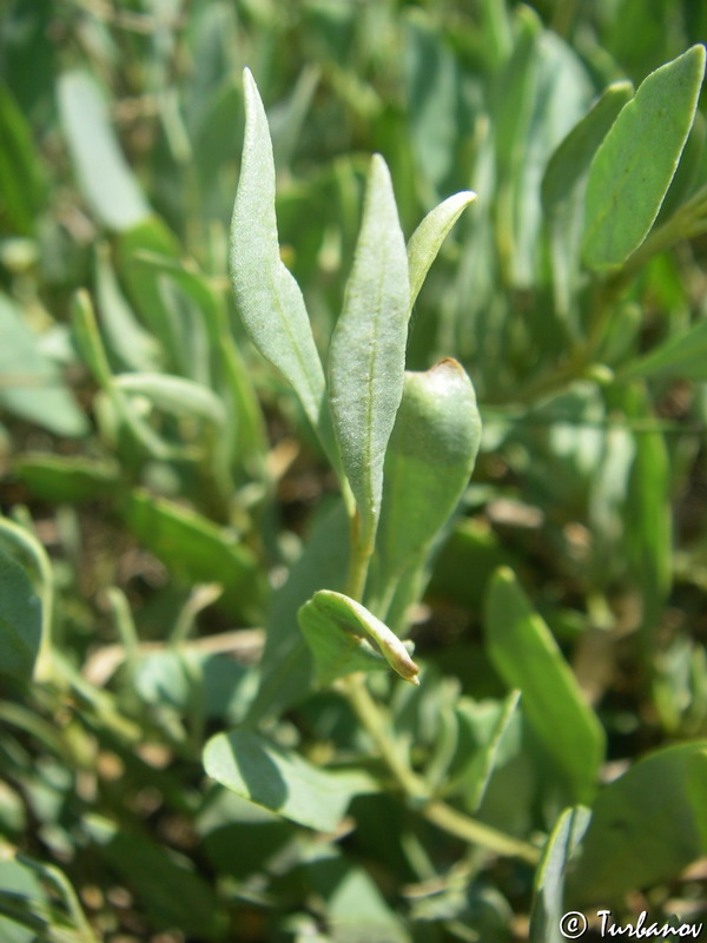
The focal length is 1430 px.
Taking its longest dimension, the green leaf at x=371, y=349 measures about 2.9 centimeters.
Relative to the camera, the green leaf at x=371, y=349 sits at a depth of 10.8 centimeters.
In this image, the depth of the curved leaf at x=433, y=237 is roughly 10.9 centimeters.
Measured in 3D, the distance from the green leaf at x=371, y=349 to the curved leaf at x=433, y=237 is 1.0 centimeters.
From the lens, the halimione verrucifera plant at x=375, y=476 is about 11.3 centimeters away.
